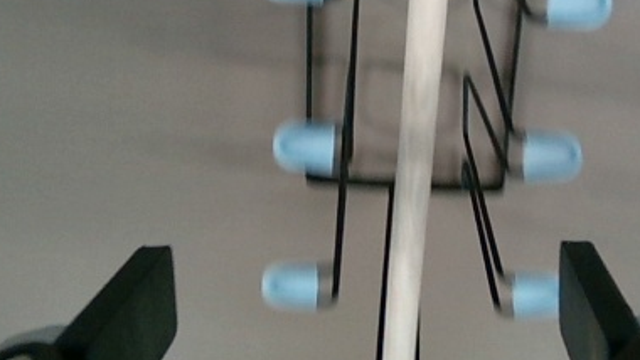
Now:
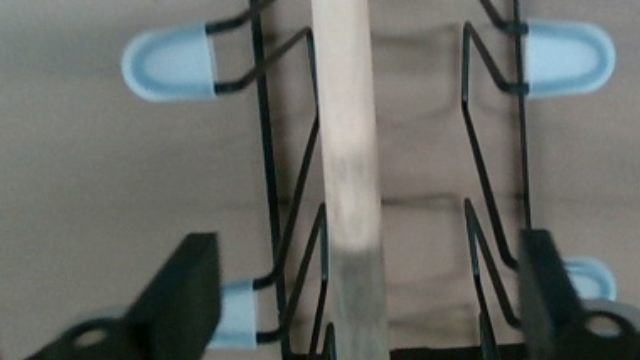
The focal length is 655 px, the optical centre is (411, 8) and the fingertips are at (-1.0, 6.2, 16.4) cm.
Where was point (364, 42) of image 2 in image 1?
out of view
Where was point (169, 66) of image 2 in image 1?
out of view
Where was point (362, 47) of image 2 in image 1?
[444, 1]
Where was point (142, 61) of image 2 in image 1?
out of view
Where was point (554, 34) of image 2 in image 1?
out of view
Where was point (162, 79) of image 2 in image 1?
out of view
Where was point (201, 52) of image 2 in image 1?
out of view
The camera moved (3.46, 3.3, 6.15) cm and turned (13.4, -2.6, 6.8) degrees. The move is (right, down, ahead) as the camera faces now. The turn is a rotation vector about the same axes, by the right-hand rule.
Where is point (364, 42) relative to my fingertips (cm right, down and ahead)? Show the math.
Match in image 1: out of view, so can't triangulate
Estimated depth ~ 15.3 cm
Right of the camera = (x - centre x) * depth / focal length = (364 - 411) * 15.3 / 655 = -1.1 cm
Down from the camera = (y - centre y) * depth / focal length = (42 - 8) * 15.3 / 655 = 0.8 cm
From the fingertips = (right, down, depth) - fingertips = (-1.1, 0.8, 15.3) - (-1.0, 6.2, 16.4) = (-0.1, -5.4, -1.1) cm
Would closing now pinch that exact spot? no
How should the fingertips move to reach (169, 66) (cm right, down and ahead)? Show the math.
Match in image 1: out of view, so can't triangulate
Estimated depth ~ 17.6 cm
Right of the camera = (x - centre x) * depth / focal length = (169 - 411) * 17.6 / 655 = -6.5 cm
Down from the camera = (y - centre y) * depth / focal length = (66 - 8) * 17.6 / 655 = 1.6 cm
From the fingertips = (right, down, depth) - fingertips = (-6.5, 1.6, 17.6) - (-1.0, 6.2, 16.4) = (-5.5, -4.6, 1.2) cm
Would closing now pinch that exact spot? no
